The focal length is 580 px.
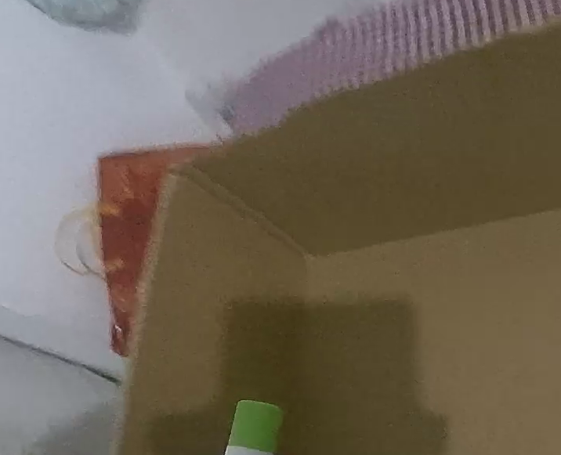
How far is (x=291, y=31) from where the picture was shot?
3.422 ft

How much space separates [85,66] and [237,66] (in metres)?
0.30

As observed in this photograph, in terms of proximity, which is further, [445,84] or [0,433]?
[0,433]

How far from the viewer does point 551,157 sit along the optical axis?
0.24m

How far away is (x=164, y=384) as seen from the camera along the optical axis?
0.25m

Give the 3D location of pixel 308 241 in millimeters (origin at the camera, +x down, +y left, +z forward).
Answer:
(8, -16, 345)

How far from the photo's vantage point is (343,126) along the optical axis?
0.25 metres

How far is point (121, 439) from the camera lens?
0.23 m

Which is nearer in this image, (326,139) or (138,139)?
(326,139)

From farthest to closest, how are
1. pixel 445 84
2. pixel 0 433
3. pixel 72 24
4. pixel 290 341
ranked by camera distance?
1. pixel 72 24
2. pixel 0 433
3. pixel 290 341
4. pixel 445 84

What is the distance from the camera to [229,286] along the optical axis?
0.30m

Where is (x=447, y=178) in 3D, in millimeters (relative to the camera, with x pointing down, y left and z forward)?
(-25, -78, 270)

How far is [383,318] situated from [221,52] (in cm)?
90.0

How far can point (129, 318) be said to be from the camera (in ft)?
2.43

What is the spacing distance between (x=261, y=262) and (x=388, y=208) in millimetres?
76

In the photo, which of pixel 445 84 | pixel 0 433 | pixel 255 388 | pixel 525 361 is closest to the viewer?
pixel 445 84

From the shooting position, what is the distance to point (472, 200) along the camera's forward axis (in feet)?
0.92

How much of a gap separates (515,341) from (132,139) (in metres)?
0.88

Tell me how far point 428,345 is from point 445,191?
0.08m

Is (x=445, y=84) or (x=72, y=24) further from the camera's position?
(x=72, y=24)

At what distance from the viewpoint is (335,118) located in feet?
0.81

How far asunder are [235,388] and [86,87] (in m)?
0.82

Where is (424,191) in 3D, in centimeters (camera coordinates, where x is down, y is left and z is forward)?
(-1.9, -7.0, 28.2)
